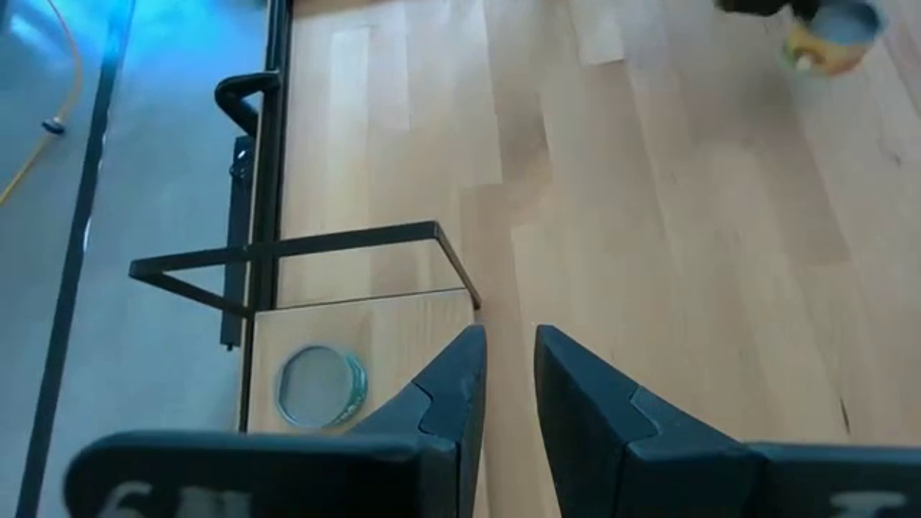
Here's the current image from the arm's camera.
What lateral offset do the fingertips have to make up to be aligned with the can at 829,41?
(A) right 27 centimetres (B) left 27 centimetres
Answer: (A)
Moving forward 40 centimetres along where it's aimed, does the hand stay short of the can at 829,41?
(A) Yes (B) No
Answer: (B)
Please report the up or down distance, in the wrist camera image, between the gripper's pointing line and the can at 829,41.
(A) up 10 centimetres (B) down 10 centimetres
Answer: (A)
